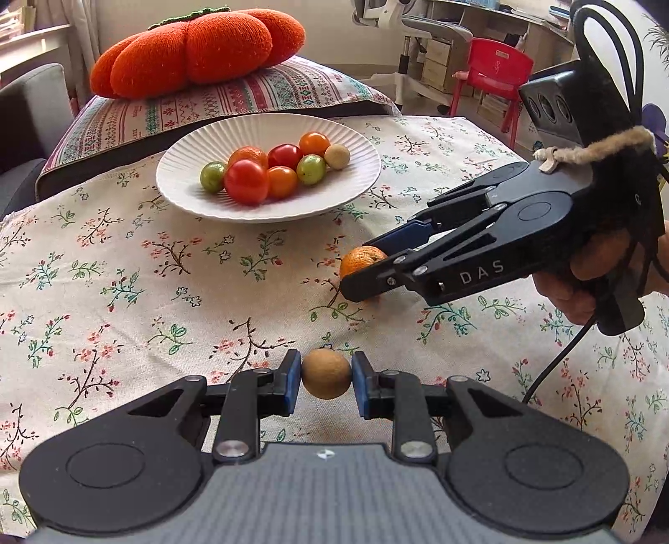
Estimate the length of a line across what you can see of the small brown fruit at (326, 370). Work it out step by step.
Physical span ≈ 2.5 cm
Edge pixels: (326, 348), (326, 400)
Span in pixels = 400 - 348 = 52 px
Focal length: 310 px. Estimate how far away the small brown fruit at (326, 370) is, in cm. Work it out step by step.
Distance = focal length * physical span / span in pixels = 310 * 2.5 / 52 = 14.9 cm
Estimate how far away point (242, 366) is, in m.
0.182
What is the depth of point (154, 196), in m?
0.288
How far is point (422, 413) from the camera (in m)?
0.076
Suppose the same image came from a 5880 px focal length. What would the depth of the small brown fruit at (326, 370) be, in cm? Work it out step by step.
Distance = focal length * physical span / span in pixels = 5880 * 2.5 / 52 = 282.7 cm
